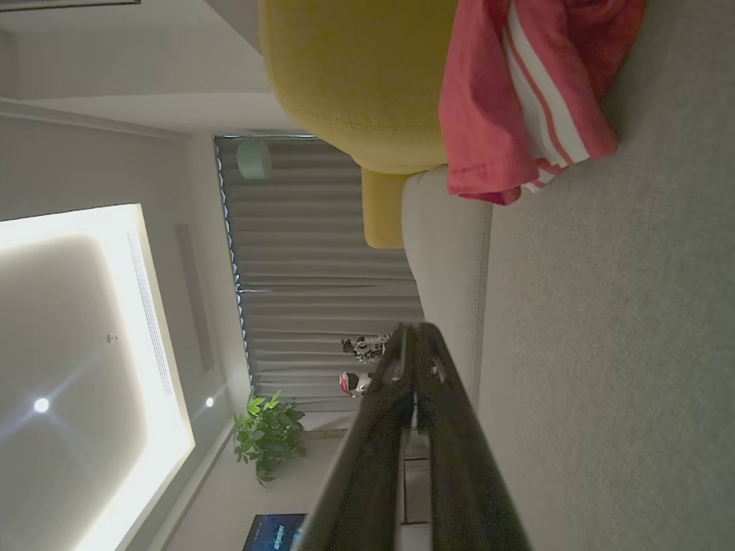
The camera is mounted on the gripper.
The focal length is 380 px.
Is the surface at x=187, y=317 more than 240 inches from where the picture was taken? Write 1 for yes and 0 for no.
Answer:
0
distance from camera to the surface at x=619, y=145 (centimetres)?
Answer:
17.4
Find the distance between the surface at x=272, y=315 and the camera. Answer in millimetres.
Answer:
4237
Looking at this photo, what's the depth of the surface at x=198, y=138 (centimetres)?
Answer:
378.6
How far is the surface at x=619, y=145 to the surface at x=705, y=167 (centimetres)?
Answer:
5.3
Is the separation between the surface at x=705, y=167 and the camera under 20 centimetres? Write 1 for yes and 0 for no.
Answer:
1
